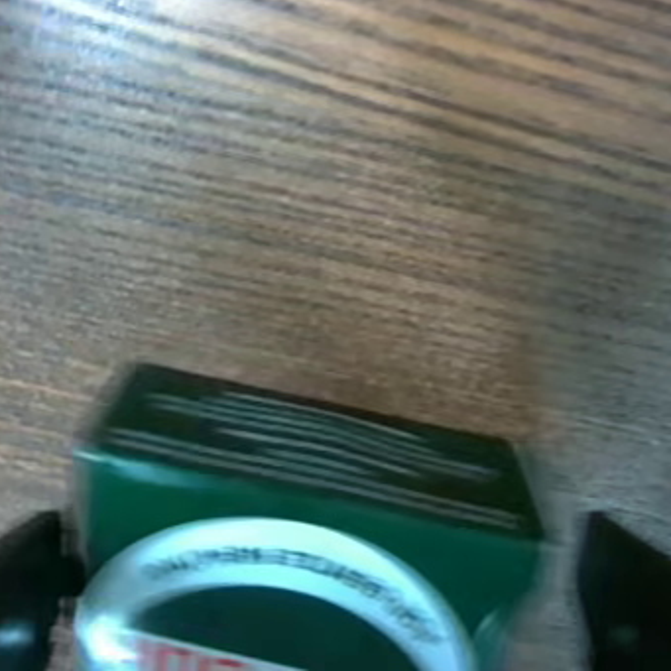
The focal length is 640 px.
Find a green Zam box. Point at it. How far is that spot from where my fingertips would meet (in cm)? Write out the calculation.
Where the fingertips would meet: at (320, 544), depth ≈ 9.5 cm
Green Zam box: at (313, 532), depth ≈ 7.9 cm
Ahead = object depth − fingertip depth = 7.9 − 9.5 = -1.6 cm
Right of the fingertips ≈ -0.1 cm
Down from the fingertips ≈ -0.7 cm
Total distance = √(ahead² + right² + down²) = √((-1.6)² + (-0.1)² + (-0.7)²) = 1.7 cm
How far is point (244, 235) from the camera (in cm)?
9.5
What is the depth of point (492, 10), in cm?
8.2
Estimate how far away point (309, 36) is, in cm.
8.5
